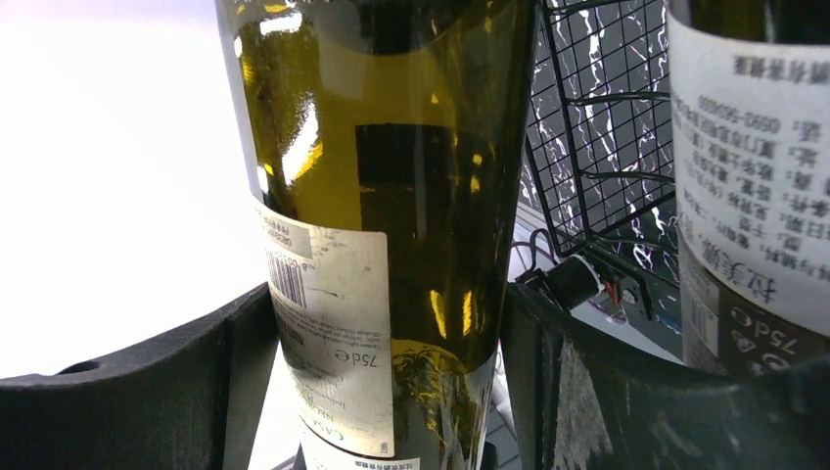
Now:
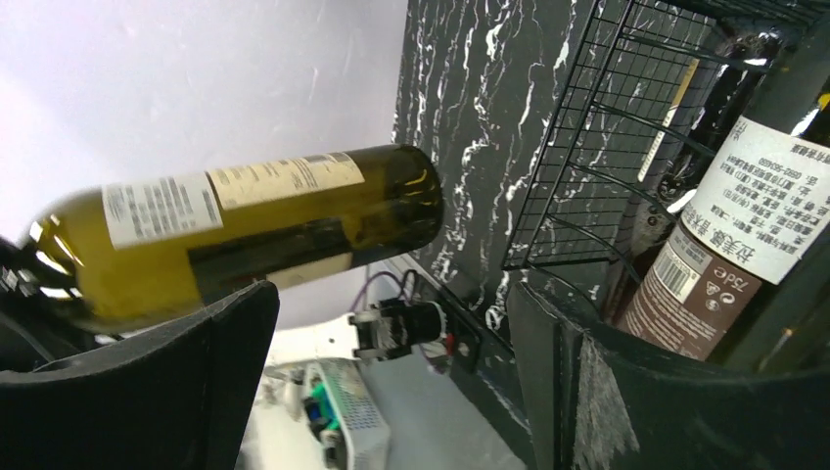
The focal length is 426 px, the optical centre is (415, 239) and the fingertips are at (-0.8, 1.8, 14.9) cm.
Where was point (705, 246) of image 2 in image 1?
[701, 265]
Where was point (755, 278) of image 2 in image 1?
[802, 332]
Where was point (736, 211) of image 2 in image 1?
[712, 206]
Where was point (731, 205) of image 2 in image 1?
[701, 191]
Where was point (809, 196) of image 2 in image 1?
[822, 165]
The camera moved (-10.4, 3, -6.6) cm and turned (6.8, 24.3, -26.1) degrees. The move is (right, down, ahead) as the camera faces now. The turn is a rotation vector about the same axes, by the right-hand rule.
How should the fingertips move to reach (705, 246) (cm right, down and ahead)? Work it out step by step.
Match in image 1: (701, 265)
Lens distortion: small
Without the rotation = (701, 265) rotated by (-6.8, -24.3, 26.1) degrees = (452, 379)
Parallax in x = 452 - 705 = -253 px
Pixels from centre = 452 - 415 = 37 px
Depth = (focal length * move right - pixels from centre * move ahead) / parallax = (426 * (-10.4) - 37 * (-6.6)) / (-253) = (-4430.4 - (-244.2)) / (-253) = -4186.2 / (-253) = 16.5 cm
Right of the camera = (x - centre x) * depth / focal length = (705 - 415) * 16.5 / 426 = 11.2 cm
Down from the camera = (y - centre y) * depth / focal length = (246 - 239) * 16.5 / 426 = 0.3 cm
From the fingertips = (right, down, depth) - fingertips = (11.2, 0.3, 16.5) - (-0.8, 1.8, 14.9) = (12.0, -1.5, 1.6) cm
Would closing now pinch that exact spot? no
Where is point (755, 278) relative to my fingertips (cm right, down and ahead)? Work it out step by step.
Match in image 1: (802, 332)
Lens distortion: small
Without the rotation = (802, 332) rotated by (-6.8, -24.3, 26.1) degrees = (496, 460)
Parallax in x = 496 - 755 = -259 px
Pixels from centre = 496 - 415 = 81 px
Depth = (focal length * move right - pixels from centre * move ahead) / parallax = (426 * (-10.4) - 81 * (-6.6)) / (-259) = (-4430.4 - (-534.6)) / (-259) = -3895.8 / (-259) = 15.0 cm
Right of the camera = (x - centre x) * depth / focal length = (755 - 415) * 15.0 / 426 = 12.0 cm
Down from the camera = (y - centre y) * depth / focal length = (278 - 239) * 15.0 / 426 = 1.4 cm
From the fingertips = (right, down, depth) - fingertips = (12.0, 1.4, 15.0) - (-0.8, 1.8, 14.9) = (12.8, -0.4, 0.1) cm
Would closing now pinch that exact spot? no
